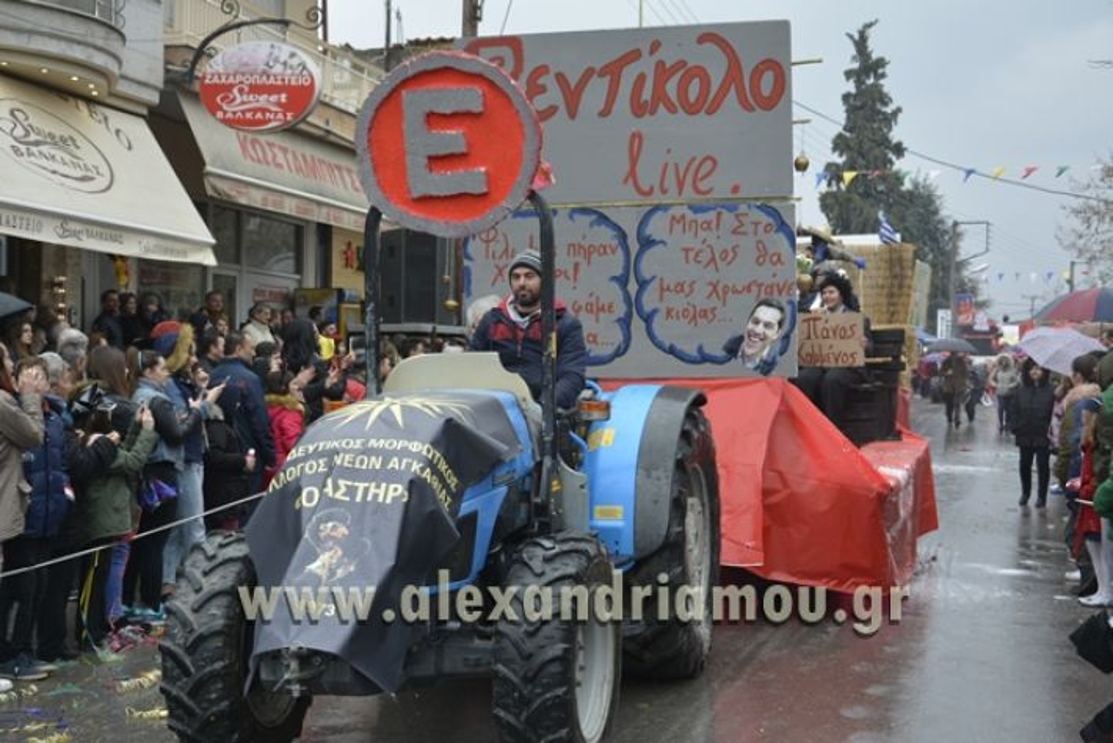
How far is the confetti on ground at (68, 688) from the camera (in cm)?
614.8
